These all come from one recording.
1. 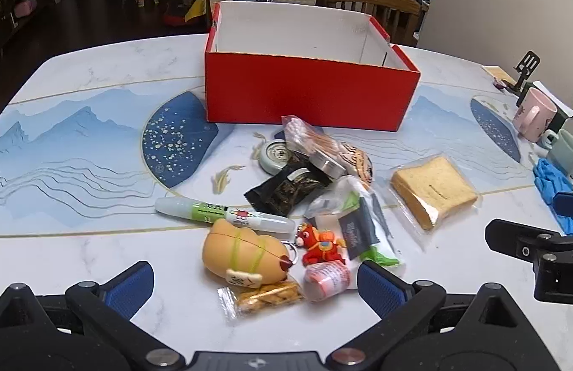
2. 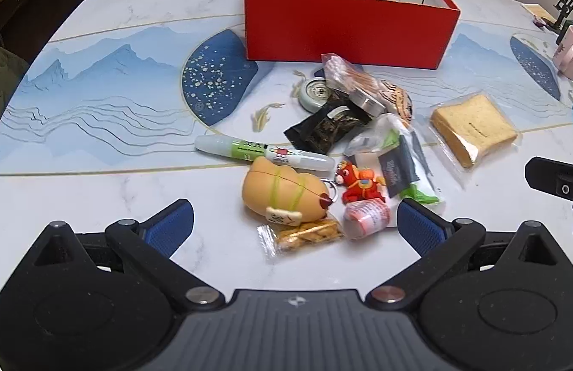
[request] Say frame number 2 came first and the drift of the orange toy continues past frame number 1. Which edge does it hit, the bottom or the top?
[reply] the bottom
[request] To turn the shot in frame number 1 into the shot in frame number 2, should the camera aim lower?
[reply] yes
